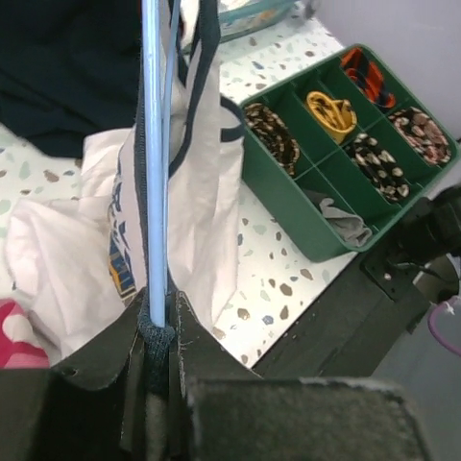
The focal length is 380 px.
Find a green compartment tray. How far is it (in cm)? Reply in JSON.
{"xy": [327, 172], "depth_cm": 53.2}
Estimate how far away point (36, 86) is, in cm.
42.0
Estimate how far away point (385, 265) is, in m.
0.532
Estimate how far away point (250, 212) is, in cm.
51.3
